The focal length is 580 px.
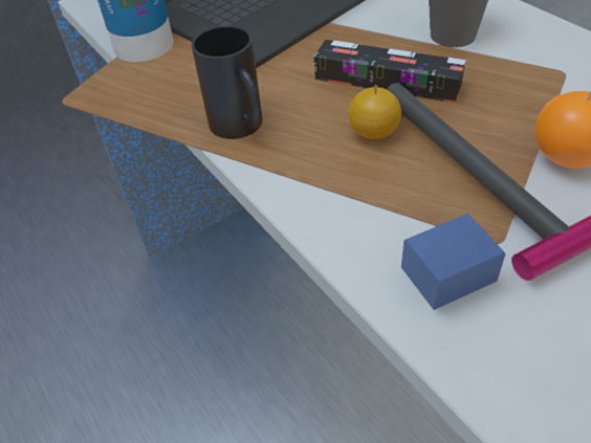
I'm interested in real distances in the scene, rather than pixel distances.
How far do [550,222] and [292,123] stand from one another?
1.037ft

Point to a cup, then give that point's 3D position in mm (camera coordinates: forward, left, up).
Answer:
[457,1], at (744, -208, 283)

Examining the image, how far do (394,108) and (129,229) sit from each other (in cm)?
109.1

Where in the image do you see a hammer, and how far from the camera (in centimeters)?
(515,197), 57.5 centimeters

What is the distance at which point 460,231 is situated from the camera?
1.726 feet

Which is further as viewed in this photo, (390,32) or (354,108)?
(390,32)

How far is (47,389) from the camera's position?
1.273 m

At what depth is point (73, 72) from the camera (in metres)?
2.115

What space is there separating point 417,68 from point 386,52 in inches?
2.04

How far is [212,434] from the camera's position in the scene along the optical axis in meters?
1.184

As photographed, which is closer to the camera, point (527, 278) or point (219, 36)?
point (527, 278)

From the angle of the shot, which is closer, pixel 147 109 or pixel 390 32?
pixel 147 109

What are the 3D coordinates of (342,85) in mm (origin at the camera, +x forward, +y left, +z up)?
(758, -61, 178)

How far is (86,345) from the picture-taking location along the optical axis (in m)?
1.340

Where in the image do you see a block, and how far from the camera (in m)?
(452,261), 0.505 m

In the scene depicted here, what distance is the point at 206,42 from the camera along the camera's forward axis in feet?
2.178

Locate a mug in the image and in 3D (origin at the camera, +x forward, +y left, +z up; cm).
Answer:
(228, 81), at (63.8, 7.3, 15.4)

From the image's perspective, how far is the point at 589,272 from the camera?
539 millimetres

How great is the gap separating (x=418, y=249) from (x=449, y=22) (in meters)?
0.400

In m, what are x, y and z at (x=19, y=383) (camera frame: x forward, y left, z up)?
(1.285, 0.604, -0.355)

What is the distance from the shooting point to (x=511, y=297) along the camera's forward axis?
1.727ft
